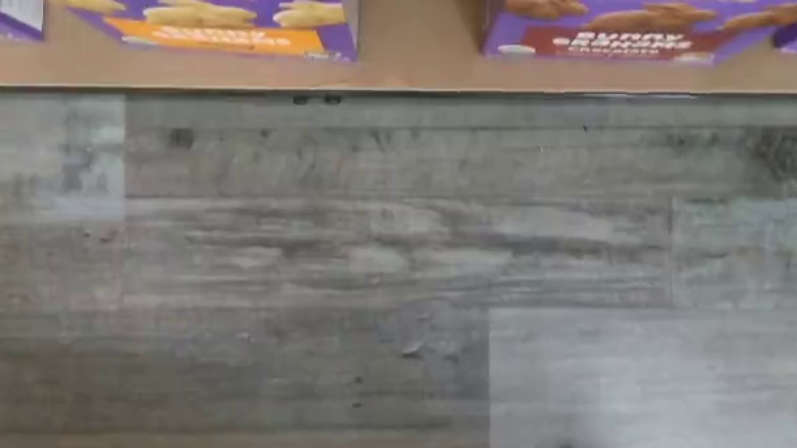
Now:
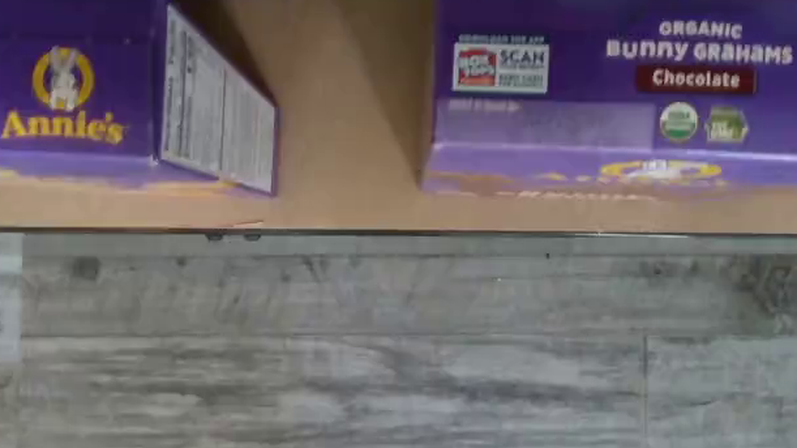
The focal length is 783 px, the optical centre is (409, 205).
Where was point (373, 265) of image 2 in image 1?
[432, 137]
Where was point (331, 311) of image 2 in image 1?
[395, 177]
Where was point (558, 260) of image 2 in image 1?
[595, 132]
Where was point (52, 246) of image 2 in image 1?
[152, 119]
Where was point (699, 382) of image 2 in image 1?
[717, 237]
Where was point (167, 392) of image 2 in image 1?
[253, 246]
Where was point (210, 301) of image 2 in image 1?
[290, 167]
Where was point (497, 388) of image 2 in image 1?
[540, 243]
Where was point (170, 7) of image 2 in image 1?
out of view
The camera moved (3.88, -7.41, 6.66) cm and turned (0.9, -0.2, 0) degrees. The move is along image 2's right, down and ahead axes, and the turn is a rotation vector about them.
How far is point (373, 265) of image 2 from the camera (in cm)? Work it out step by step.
Match in image 1: (432, 137)
Lens distortion: small
With the camera's turn undone = (432, 137) rotated by (-0.9, 0.2, 0) degrees = (435, 149)
Shift in y = 149 - 265 = -116 px
Pixels from centre = 149 - 205 = -56 px
Depth = (focal length * move down - pixels from centre * move ahead) / shift = (783 * (-7.41) - (-56) * 6.66) / (-116) = (-5802.03 - (-372.96)) / (-116) = -5429.07 / (-116) = 46.8 cm
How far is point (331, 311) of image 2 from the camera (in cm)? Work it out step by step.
Match in image 1: (395, 177)
Lens distortion: small
With the camera's turn undone = (395, 177) rotated by (-0.9, 0.2, 0) degrees = (398, 189)
Shift in y = 189 - 311 = -122 px
Pixels from centre = 189 - 205 = -16 px
Depth = (focal length * move down - pixels from centre * move ahead) / shift = (783 * (-7.41) - (-16) * 6.66) / (-122) = (-5802.03 - (-106.56)) / (-122) = -5695.47 / (-122) = 46.7 cm
